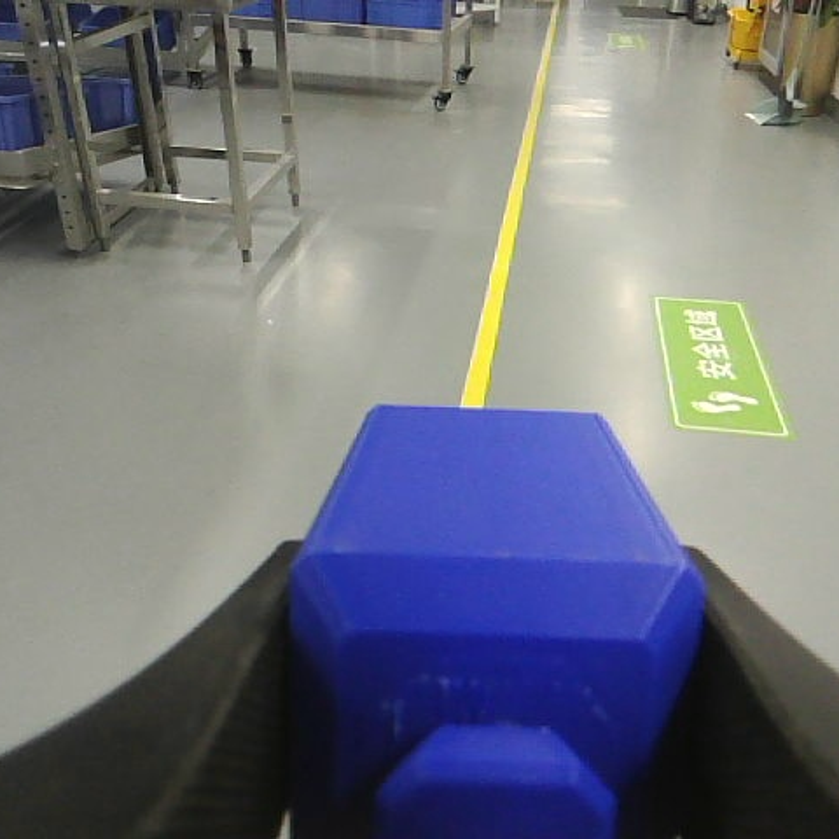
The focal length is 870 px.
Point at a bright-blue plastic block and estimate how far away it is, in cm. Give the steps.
Pixel: (478, 782)
Edge pixels: (385, 782), (600, 782)
Span in pixels = 600 − 385 = 215 px
True span ≈ 2.0 cm
Depth = focal length × true span / span in pixels = 870 × 2.0 / 215 = 8.1 cm
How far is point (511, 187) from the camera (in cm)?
356.4
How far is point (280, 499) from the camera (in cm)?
172.4
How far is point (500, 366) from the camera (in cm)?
224.8
